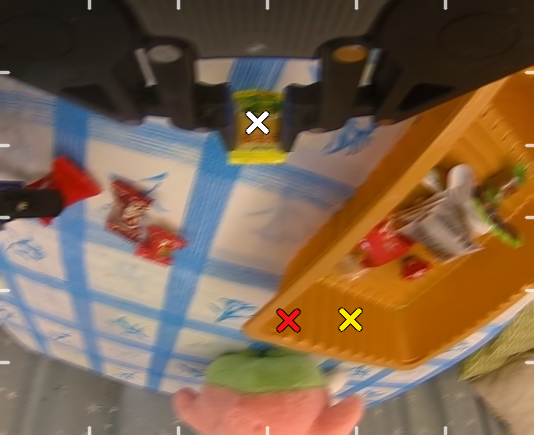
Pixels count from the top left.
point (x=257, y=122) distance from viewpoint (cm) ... 14
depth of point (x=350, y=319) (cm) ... 29
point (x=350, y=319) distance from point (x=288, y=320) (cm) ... 7
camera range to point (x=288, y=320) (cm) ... 26
